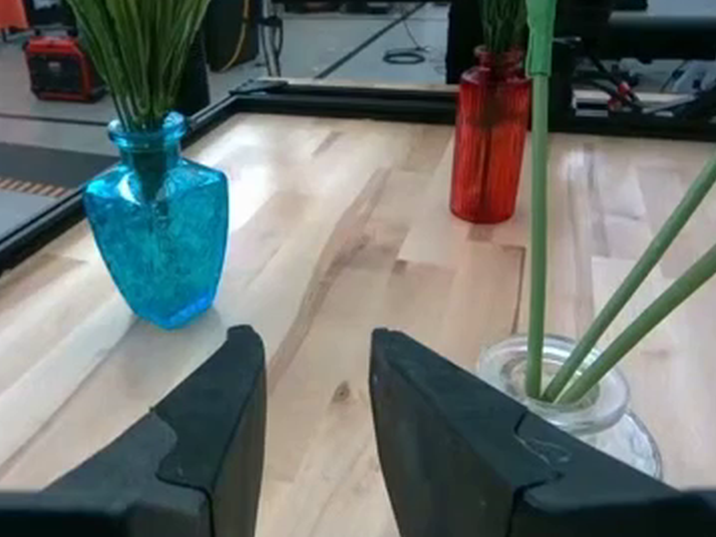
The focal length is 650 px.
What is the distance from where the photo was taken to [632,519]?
4.7 cm

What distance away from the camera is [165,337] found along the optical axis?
38.9 centimetres

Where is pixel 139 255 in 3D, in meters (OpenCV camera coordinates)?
(-0.129, -0.008, 0.369)

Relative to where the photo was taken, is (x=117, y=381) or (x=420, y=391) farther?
(x=117, y=381)

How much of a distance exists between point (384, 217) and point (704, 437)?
0.275 metres

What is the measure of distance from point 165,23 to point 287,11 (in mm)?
936

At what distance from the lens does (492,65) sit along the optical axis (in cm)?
48.8

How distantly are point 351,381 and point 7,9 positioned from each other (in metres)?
5.887

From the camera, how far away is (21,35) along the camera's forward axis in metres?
5.105

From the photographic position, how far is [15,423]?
32.0 cm

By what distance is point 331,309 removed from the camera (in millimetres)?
420

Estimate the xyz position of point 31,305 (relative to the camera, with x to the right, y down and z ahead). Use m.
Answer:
(-0.222, 0.026, 0.415)

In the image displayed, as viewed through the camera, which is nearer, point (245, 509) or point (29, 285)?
point (245, 509)

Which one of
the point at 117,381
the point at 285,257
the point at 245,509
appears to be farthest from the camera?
the point at 285,257

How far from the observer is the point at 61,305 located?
1.363ft

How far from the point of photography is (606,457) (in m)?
0.070

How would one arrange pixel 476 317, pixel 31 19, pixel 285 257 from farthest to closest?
pixel 31 19 > pixel 285 257 > pixel 476 317

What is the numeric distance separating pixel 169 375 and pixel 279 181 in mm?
287

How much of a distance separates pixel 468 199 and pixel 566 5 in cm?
17.4

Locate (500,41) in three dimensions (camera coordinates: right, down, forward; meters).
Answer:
(0.100, -0.164, 0.479)

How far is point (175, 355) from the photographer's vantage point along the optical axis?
0.374 metres

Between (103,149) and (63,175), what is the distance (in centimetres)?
35.0
